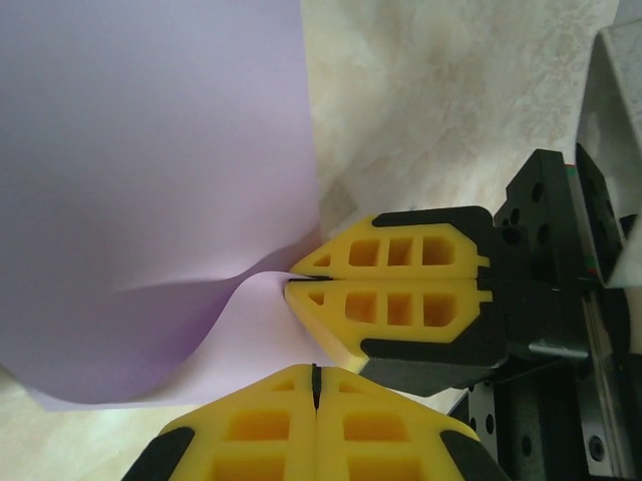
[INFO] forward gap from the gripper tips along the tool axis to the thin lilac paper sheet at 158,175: 0.027 metres
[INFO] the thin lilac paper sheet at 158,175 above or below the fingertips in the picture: above
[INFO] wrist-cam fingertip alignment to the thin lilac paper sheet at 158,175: left 0.040 metres, up 0.044 metres
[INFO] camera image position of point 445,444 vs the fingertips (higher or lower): lower
